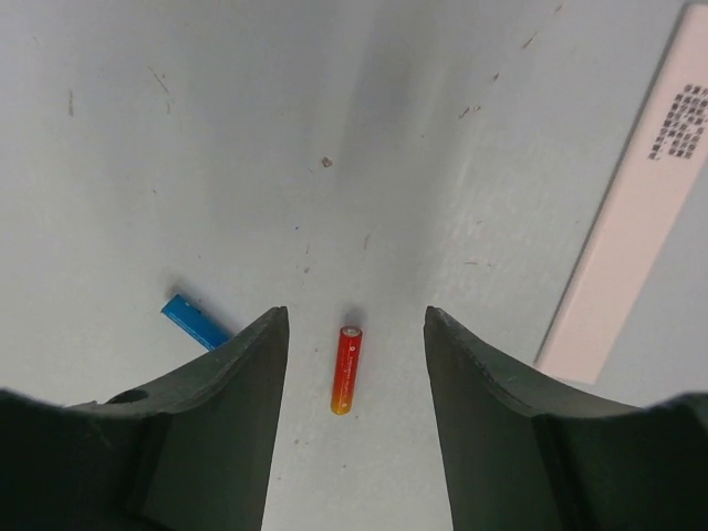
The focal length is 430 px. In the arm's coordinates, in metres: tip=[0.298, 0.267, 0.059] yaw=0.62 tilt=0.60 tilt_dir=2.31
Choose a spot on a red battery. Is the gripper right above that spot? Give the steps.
Red battery: at (350, 334)
Going straight down, the gripper lands at: (364, 278)
Offset right in the image ≈ -0.006 m
Offset up in the image ≈ -0.025 m
Image right, in the arm's axes = (cos(yaw), sin(yaw)) = (cos(0.62), sin(0.62)) = (0.814, 0.581)
Image up, in the arm's axes = (-sin(yaw), cos(yaw)) = (-0.581, 0.814)
Move = offset right · image right + offset up · image up = -0.006 · (0.814, 0.581) + (-0.025) · (-0.581, 0.814) = (0.010, -0.024) m
New position = tip + move = (0.298, 0.267) + (0.010, -0.024) = (0.308, 0.243) m
Length of the move = √(0.010² + (-0.024)²) = 0.026 m
Lined up (within 0.02 m)? 0.026 ≥ 0.02, so no
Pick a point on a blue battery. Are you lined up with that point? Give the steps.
Blue battery: at (180, 310)
Going straight down, the gripper lands at: (364, 278)
Offset right in the image ≈ -0.082 m
Offset up in the image ≈ -0.015 m
Image right, in the arm's axes = (cos(yaw), sin(yaw)) = (cos(0.62), sin(0.62)) = (0.814, 0.581)
Image up, in the arm's axes = (-sin(yaw), cos(yaw)) = (-0.581, 0.814)
Move = offset right · image right + offset up · image up = -0.082 · (0.814, 0.581) + (-0.015) · (-0.581, 0.814) = (-0.058, -0.060) m
New position = tip + move = (0.298, 0.267) + (-0.058, -0.060) = (0.240, 0.207) m
Length of the move = √((-0.058)² + (-0.060)²) = 0.083 m
Lined up (within 0.02 m)? 0.083 ≥ 0.02, so no
